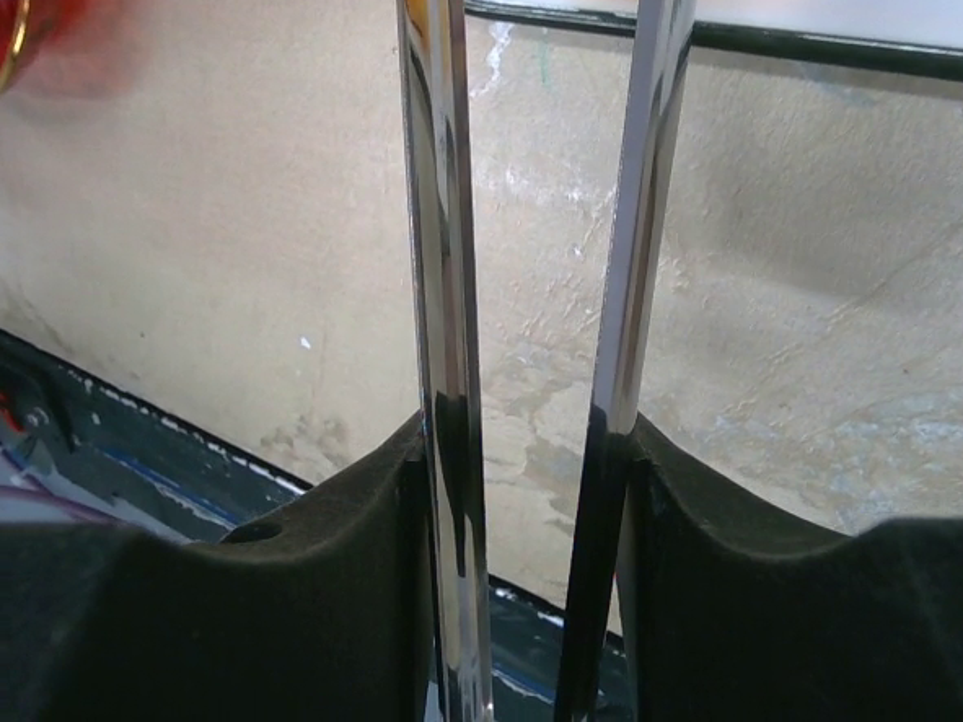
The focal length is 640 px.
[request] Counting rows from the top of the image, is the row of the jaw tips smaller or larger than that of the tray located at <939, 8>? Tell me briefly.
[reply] The row number is larger for the jaw tips.
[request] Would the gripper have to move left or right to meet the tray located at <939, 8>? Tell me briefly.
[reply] Measured against the claw, the tray located at <939, 8> lies right.
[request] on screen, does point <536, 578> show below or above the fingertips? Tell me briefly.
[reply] In the image, point <536, 578> is below the fingertips.
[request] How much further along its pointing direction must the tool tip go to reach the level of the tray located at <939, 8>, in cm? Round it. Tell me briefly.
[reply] To be level with the tray located at <939, 8>, the gripper must still advance 4 centimetres.
